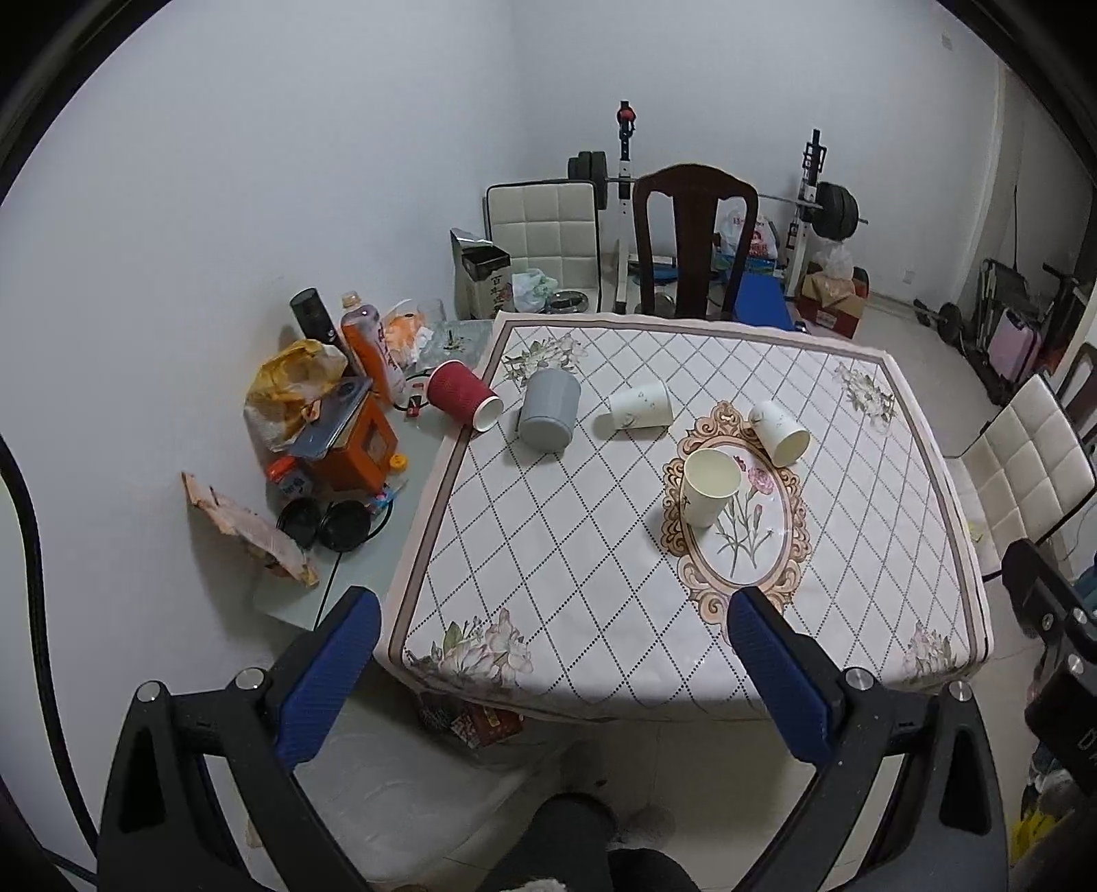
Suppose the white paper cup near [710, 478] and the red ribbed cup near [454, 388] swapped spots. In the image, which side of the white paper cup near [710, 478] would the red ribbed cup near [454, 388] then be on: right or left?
Right

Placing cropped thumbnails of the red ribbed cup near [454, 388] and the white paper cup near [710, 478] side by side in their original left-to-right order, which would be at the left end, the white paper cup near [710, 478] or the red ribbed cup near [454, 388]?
The red ribbed cup

